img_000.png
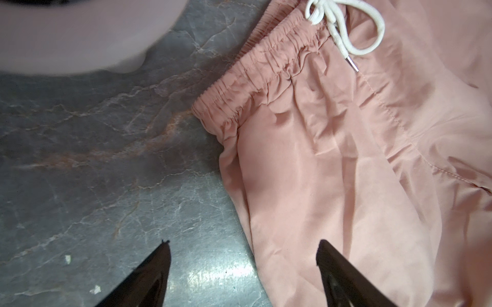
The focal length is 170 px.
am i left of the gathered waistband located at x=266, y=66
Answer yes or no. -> yes
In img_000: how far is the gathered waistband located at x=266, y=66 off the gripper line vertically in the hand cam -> up: 0.083 metres
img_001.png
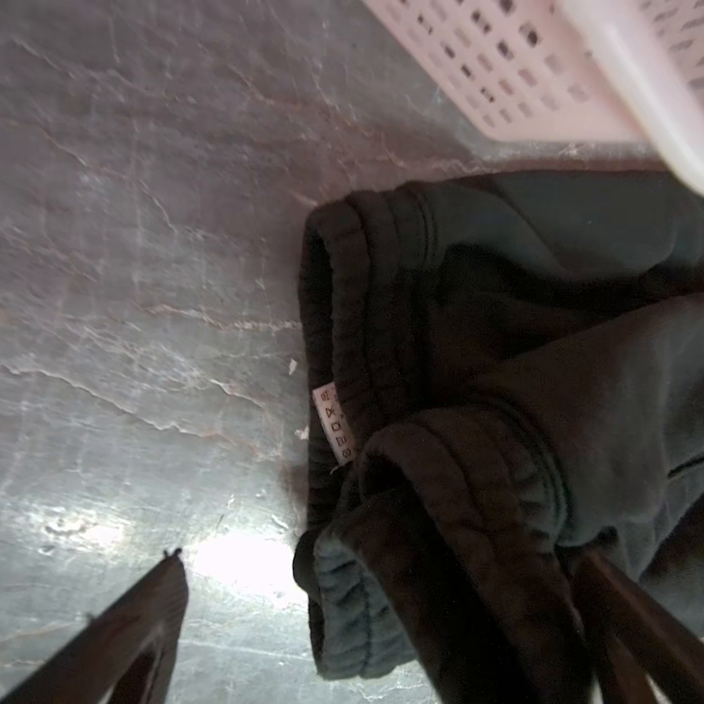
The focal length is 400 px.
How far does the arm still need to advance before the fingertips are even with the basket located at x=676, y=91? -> 0.040 metres
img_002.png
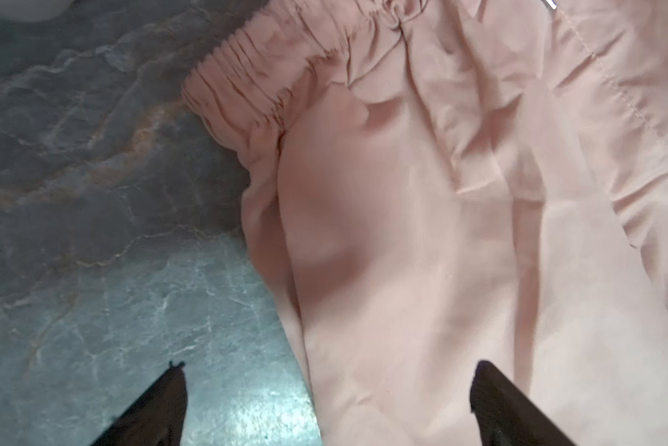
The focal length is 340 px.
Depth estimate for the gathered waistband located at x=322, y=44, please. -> 0.135 metres
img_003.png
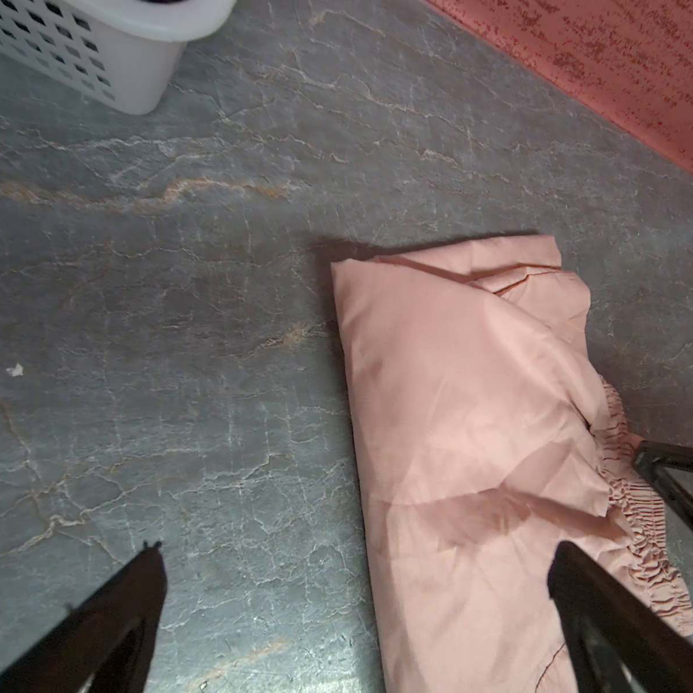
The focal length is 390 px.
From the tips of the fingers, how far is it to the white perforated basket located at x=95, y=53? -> 0.238 metres
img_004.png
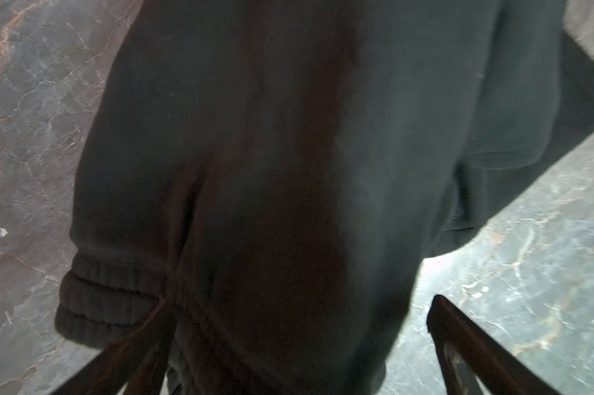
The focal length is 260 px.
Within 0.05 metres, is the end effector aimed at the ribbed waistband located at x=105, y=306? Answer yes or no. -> no
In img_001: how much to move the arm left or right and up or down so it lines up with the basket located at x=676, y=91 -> right: 0.067 metres; up: 0.096 metres
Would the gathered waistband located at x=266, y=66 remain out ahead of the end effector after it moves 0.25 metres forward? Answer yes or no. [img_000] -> no
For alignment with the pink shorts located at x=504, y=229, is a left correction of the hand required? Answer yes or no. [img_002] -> no
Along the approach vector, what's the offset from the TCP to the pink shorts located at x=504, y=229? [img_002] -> 0.065 metres
